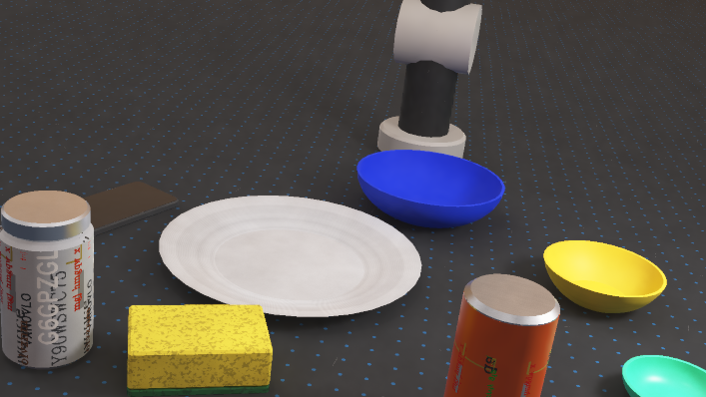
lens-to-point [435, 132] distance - 118.0cm
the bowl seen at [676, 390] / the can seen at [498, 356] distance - 23.3cm
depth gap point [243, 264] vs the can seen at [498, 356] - 25.9cm
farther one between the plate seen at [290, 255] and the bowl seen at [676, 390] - the plate
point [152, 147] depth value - 112.3cm
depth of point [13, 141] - 108.6cm
